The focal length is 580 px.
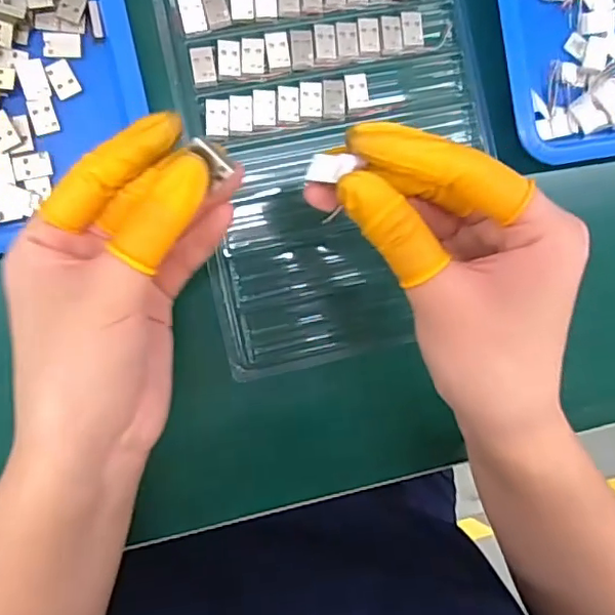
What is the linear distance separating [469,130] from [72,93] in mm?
210

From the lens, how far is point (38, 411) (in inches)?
7.79

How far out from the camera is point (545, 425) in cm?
22.5

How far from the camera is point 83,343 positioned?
0.197 metres

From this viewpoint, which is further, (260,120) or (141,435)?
(260,120)

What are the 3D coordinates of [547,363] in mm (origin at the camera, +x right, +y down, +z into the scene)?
(87, 19, 217)

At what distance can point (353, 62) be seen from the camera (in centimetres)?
29.7

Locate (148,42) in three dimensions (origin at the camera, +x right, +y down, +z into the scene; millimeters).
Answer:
(-83, -138, 286)

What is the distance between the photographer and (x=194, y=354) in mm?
325

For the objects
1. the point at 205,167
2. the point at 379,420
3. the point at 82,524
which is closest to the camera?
the point at 205,167

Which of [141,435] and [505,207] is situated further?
[141,435]

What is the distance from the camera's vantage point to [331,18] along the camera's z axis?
293mm

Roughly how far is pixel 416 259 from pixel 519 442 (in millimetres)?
77

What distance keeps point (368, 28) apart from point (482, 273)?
0.543ft

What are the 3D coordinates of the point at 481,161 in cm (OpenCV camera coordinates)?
(5.9, -5.0, 19.5)

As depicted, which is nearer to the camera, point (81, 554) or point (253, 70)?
point (81, 554)

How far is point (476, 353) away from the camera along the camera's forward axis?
209 millimetres

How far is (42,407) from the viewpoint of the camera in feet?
0.646

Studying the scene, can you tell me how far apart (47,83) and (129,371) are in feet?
0.529

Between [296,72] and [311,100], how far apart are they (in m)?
0.017

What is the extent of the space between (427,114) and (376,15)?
5.9 cm

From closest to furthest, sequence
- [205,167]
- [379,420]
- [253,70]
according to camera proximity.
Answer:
[205,167]
[253,70]
[379,420]

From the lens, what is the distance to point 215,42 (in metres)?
0.284
